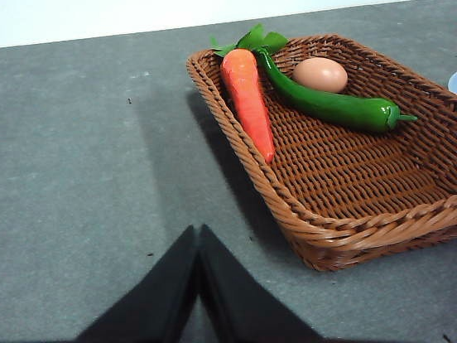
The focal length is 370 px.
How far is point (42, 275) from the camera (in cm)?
26.1
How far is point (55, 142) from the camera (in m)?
0.401
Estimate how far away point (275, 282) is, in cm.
24.6
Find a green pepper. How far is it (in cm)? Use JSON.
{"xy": [375, 115], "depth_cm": 33.6}
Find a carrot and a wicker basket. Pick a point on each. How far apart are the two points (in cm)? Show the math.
Carrot: at (238, 65), depth ≈ 37.9 cm
Wicker basket: at (353, 197), depth ≈ 29.3 cm
Offset across the image ≈ 14.5 cm
Depth offset = 37.9 - 29.3 = 8.6 cm
Total distance = √(offset across the image² + depth offset²) = √(14.5² + 8.6²) = 16.9 cm
